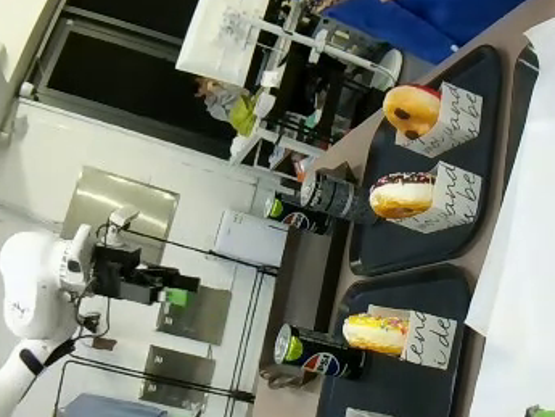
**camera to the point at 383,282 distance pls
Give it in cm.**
74.8 cm.

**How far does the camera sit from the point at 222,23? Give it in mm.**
2444 mm.

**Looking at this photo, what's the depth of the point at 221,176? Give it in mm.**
3767 mm.

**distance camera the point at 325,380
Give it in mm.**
840 mm.

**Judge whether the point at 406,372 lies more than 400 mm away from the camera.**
Yes.

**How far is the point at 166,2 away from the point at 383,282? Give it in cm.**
358.6 cm.

